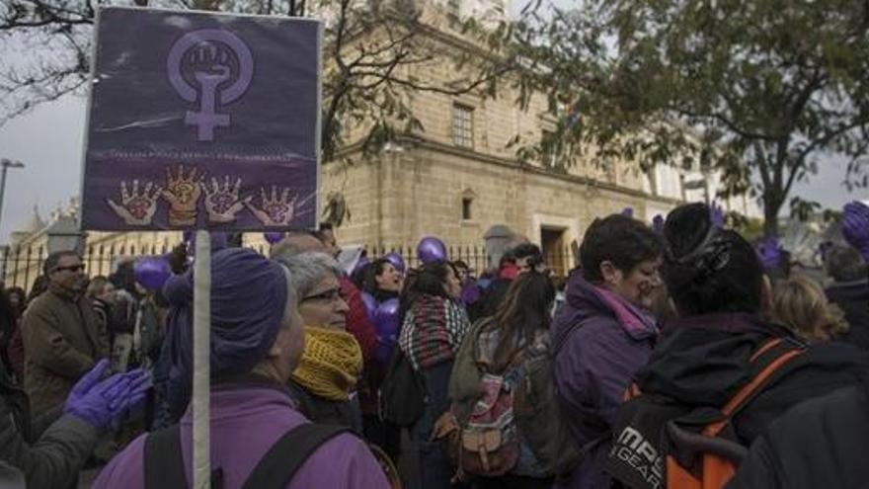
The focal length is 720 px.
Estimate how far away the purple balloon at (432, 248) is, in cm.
745.7
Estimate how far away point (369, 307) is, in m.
5.664
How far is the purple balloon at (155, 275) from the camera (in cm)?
578.1
